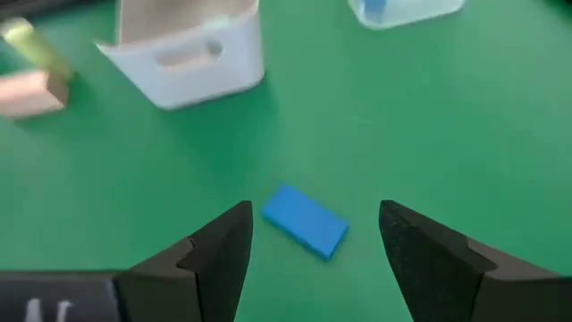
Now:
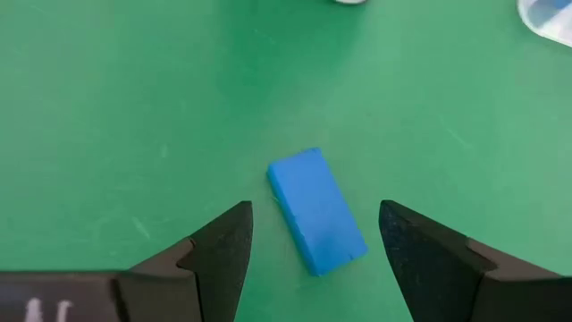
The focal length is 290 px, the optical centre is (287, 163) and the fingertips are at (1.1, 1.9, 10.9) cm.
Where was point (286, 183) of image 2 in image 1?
[274, 212]
